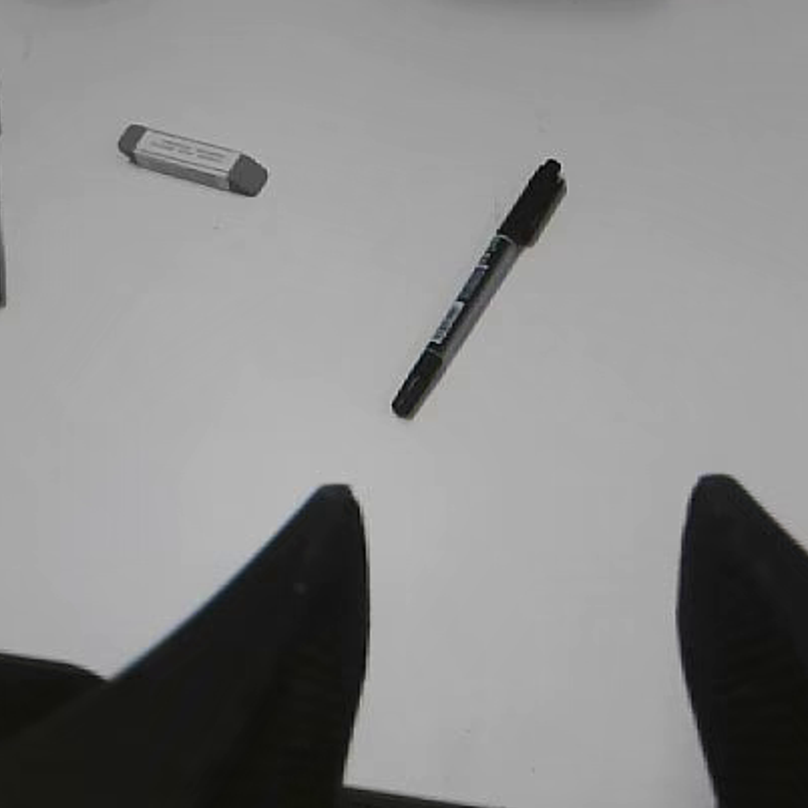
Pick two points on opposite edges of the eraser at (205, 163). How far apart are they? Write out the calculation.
True size ≈ 6.7 cm
Endpoints: (119, 140), (266, 180)
Size in the image = √((266 − 119)² + (180 − 140)²) = 152 px
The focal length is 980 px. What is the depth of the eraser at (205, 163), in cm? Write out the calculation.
Distance = focal length × true size / size in the image = 980 × 6.7 / 152 = 43.2 cm
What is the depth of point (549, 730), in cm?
32.8
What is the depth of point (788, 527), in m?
0.365
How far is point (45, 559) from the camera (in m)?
0.355
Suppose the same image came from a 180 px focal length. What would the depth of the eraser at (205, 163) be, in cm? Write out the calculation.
Distance = focal length × true size / size in the image = 180 × 6.7 / 152 = 7.9 cm
